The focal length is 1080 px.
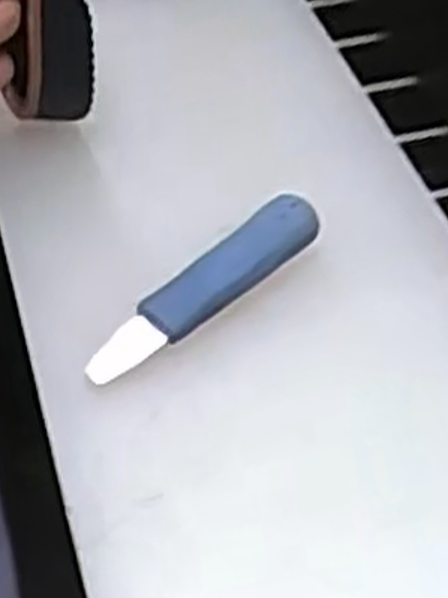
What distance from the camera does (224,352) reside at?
53.6 centimetres

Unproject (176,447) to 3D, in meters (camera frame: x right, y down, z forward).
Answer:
(-0.022, 0.068, 0.492)

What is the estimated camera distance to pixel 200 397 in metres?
0.52

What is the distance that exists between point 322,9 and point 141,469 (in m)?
0.53

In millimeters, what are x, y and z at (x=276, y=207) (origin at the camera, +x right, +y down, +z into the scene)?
(28, -48, 584)

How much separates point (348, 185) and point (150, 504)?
0.957 ft

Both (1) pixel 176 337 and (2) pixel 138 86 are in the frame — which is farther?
(2) pixel 138 86

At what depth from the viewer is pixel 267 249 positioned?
57.9 cm

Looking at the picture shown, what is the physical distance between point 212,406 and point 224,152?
310 millimetres

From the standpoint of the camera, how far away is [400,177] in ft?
2.35

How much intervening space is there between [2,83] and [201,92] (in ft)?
0.58

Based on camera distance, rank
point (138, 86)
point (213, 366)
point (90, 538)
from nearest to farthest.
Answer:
point (90, 538), point (213, 366), point (138, 86)

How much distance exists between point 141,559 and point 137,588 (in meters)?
0.01

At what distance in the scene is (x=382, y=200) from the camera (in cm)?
67.3

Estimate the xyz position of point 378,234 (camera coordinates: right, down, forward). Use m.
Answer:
(0.088, -0.036, 0.627)

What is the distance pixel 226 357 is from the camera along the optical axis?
532 millimetres

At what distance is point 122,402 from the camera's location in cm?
52.0

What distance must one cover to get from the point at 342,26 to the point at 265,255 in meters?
0.38

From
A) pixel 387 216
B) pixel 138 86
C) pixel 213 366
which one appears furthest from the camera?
pixel 138 86

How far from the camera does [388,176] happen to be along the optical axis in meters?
0.71

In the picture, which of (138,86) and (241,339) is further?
(138,86)

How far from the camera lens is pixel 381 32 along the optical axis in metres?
0.90

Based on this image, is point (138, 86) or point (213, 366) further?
point (138, 86)
